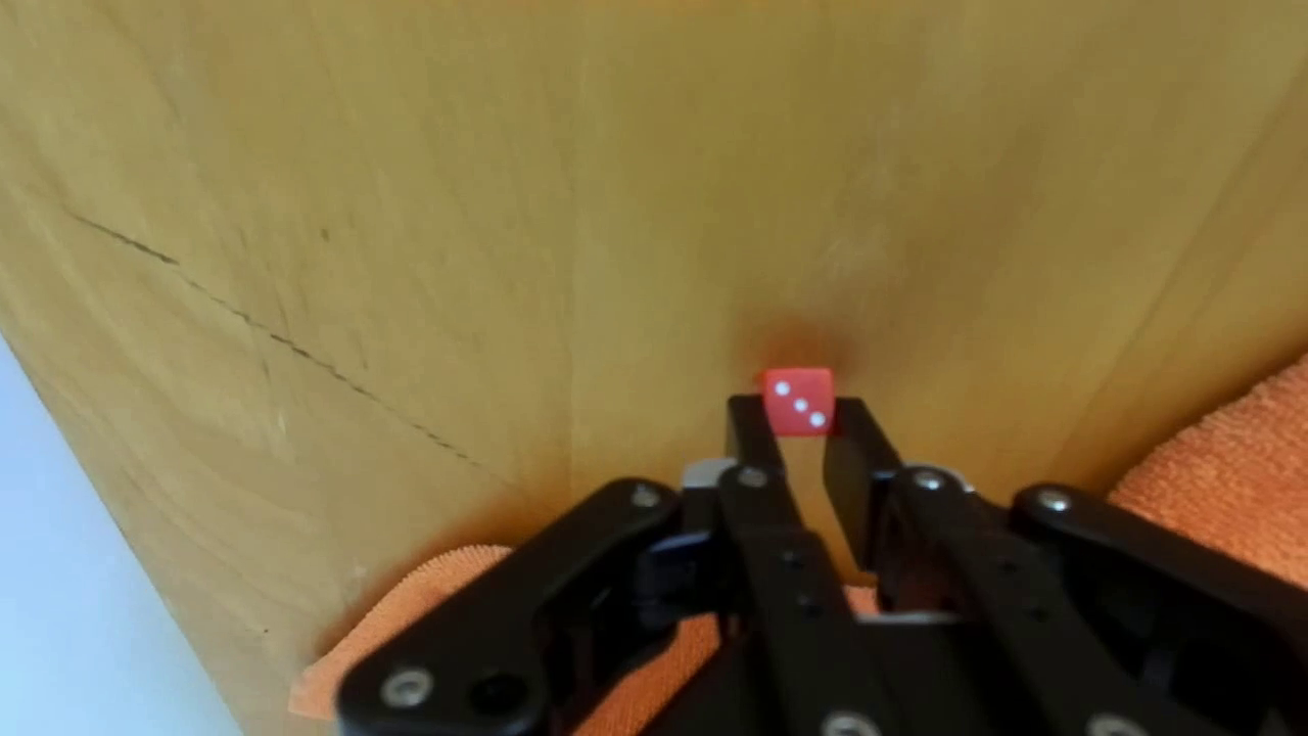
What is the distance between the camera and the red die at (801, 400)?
About 17 centimetres.
